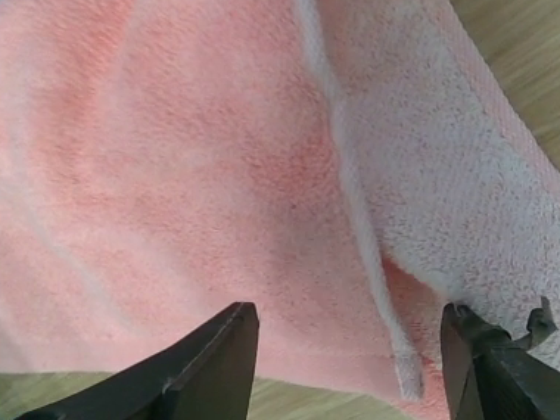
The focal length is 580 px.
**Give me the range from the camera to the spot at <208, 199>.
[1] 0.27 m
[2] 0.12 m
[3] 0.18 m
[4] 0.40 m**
3

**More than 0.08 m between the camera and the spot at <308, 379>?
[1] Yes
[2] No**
1

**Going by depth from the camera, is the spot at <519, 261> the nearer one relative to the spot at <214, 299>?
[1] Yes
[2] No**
1

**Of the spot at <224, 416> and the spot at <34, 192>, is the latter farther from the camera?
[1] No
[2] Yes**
2

